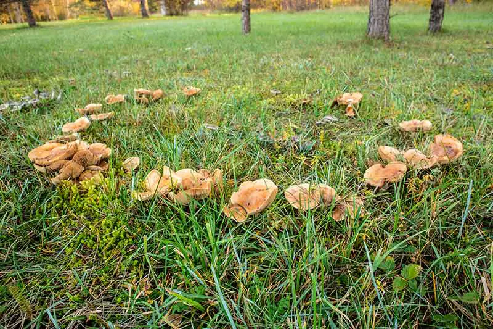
How long is the cluster of mushrooms @ x=413, y=155, measured along its longest visible side? I need it in millimetres.
265 mm

What is the maximum extent of the mushroom @ x=251, y=199? I need it in millimetres.
132 mm

depth from camera for the mushroom @ x=251, y=199
I need it in millimetres.
776 mm

What's the depth to the cluster of mushrooms @ x=413, y=155? I need it in millimetres.
897 mm

